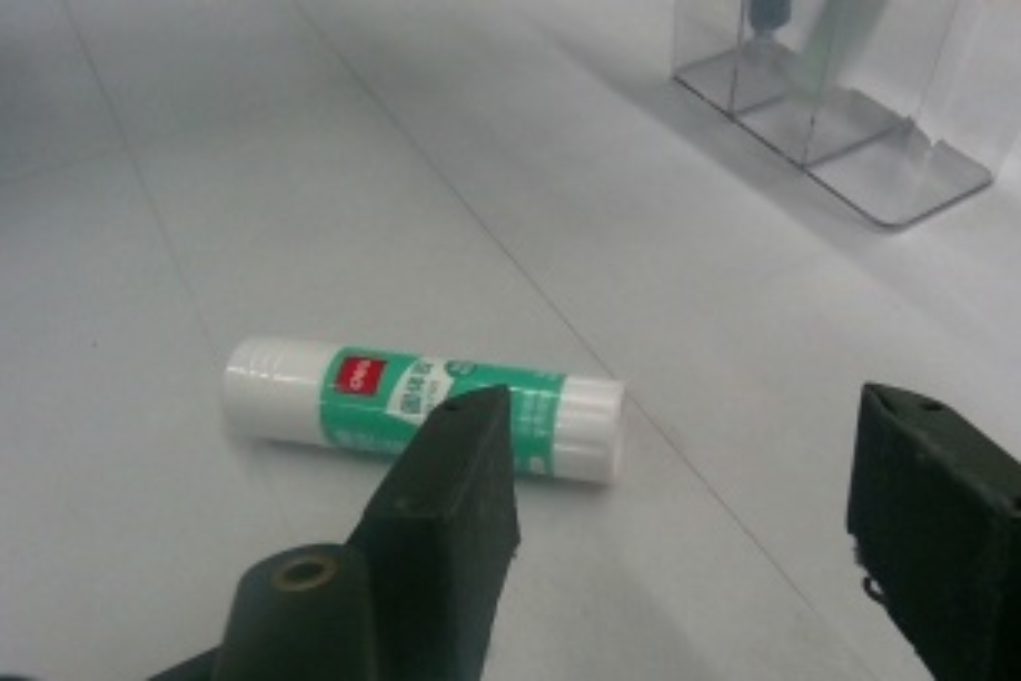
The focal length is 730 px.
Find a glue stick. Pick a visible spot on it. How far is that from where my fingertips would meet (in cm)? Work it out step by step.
Where the fingertips would meet: pixel (676, 455), depth ≈ 11.2 cm
Glue stick: pixel (318, 392), depth ≈ 16.9 cm
Ahead = object depth - fingertip depth = 16.9 - 11.2 = 5.7 cm
Right of the fingertips ≈ -7.9 cm
Down from the fingertips ≈ -1.1 cm
Distance = √(ahead² + right² + down²) = √(5.7² + (-7.9)² + (-1.1)²) = 9.8 cm
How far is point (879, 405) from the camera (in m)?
0.09
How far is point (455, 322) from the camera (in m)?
0.22
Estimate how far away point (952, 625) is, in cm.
7.9
